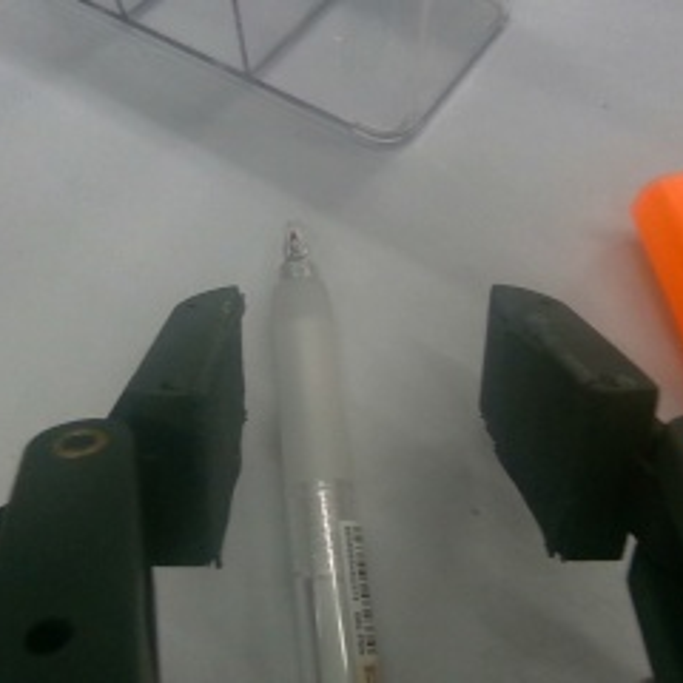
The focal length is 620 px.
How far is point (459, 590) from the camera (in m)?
0.100
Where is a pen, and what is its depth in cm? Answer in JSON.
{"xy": [337, 633], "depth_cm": 9.3}
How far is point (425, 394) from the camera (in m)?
0.116
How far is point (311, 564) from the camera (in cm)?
9.8
